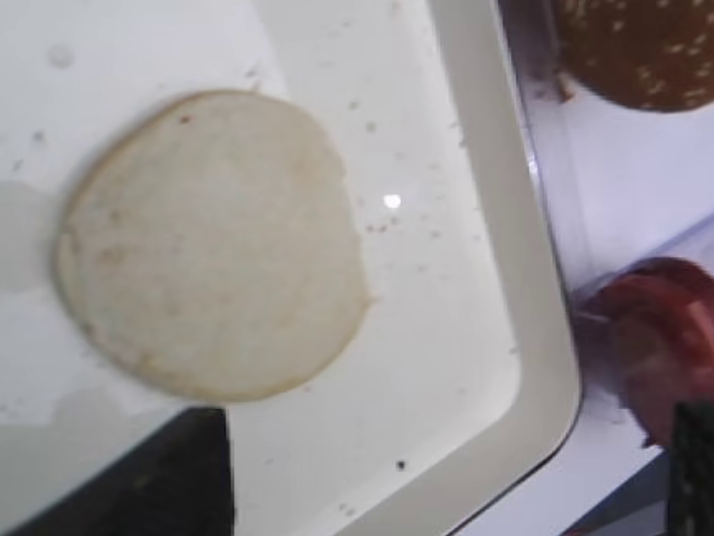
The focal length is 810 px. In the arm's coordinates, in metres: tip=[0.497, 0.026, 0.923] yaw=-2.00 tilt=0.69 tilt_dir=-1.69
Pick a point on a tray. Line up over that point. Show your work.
Tray: at (66, 28)
Where the gripper would land: (153, 315)
Gap right in the picture ≈ -0.014 m
Gap up in the picture ≈ 0.074 m
Picture right, in the arm's axes = (cos(yaw), sin(yaw)) = (cos(-2.00), sin(-2.00)) = (-0.416, -0.909)
Picture up, in the arm's axes = (-sin(yaw), cos(yaw)) = (0.909, -0.416)
Move = gap right × picture right + gap up × picture up = -0.014 × (-0.416, -0.909) + 0.074 × (0.909, -0.416) = (0.073, -0.018) m
Goal = tip + move = (0.497, 0.026) + (0.073, -0.018) = (0.570, 0.008) m
Distance to move = √(0.073² + (-0.018)²) = 0.075 m
Lined up before the move (within 0.02 m)? 0.075 ≥ 0.02, so no
